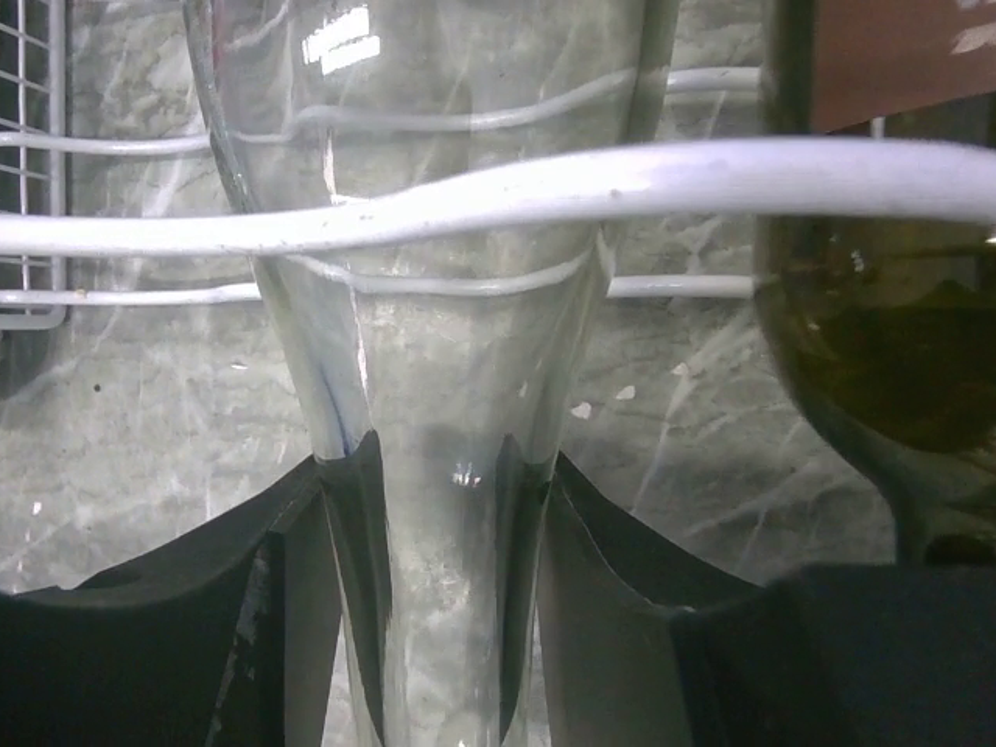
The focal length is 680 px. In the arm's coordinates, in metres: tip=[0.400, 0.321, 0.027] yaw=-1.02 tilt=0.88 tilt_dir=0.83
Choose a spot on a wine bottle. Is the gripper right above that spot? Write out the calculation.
Wine bottle: pixel (939, 322)
Spot straight below the gripper: (470, 443)
Offset right in the picture ≈ 0.083 m
Offset up in the picture ≈ 0.026 m
Picture right, in the arm's axes = (cos(yaw), sin(yaw)) = (cos(-1.02), sin(-1.02)) = (0.523, -0.852)
Picture up, in the arm's axes = (-sin(yaw), cos(yaw)) = (0.852, 0.523)
Move = offset right × picture right + offset up × picture up = 0.083 × (0.523, -0.852) + 0.026 × (0.852, 0.523) = (0.066, -0.057) m
Target = tip + move = (0.400, 0.321) + (0.066, -0.057) = (0.466, 0.264) m
Length of the move = √(0.066² + (-0.057)²) = 0.087 m
Lined up (within 0.02 m)? 0.087 ≥ 0.02, so no
